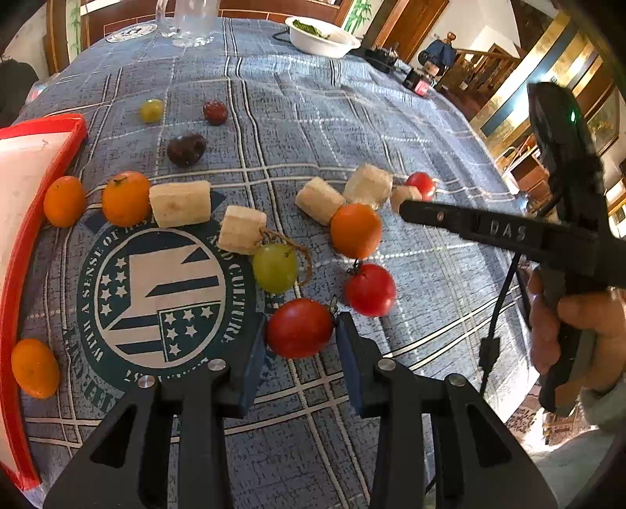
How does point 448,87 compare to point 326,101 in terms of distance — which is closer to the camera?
point 326,101

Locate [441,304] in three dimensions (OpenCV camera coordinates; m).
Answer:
(0.117, 0.040, 0.174)

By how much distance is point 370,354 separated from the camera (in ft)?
0.274

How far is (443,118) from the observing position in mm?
378

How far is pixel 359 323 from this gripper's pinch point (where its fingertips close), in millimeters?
41

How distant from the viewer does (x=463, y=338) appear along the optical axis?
166mm

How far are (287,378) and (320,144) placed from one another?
198mm

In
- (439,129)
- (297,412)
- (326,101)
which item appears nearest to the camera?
(297,412)

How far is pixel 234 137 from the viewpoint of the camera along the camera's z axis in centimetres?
18.2

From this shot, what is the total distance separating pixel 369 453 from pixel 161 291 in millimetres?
159

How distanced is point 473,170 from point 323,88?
0.281 meters

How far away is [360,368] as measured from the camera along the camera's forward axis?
76mm

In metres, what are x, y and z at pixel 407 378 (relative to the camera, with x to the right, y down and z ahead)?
(0.035, 0.040, 0.067)

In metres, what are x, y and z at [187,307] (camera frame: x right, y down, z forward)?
(-0.063, 0.028, 0.122)

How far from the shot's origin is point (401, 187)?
184 mm

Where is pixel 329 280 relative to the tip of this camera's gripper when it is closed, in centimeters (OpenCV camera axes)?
(1.9, -1.9, 2.3)

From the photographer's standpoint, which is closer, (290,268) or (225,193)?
(290,268)

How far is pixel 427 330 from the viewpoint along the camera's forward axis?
0.158 m

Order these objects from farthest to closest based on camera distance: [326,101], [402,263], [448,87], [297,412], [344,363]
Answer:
[448,87]
[326,101]
[402,263]
[297,412]
[344,363]

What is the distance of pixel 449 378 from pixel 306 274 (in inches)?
4.06

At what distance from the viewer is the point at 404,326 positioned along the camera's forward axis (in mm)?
154

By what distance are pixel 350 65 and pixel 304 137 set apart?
9.53 inches

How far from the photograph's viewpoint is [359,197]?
0.564 feet

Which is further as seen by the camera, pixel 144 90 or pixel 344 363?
pixel 144 90

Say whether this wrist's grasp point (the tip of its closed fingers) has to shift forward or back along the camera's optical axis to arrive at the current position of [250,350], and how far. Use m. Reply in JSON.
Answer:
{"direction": "back", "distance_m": 0.042}

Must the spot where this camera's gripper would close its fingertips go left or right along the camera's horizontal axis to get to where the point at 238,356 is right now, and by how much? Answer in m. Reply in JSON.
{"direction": "left", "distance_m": 0.024}

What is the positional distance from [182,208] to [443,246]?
222mm
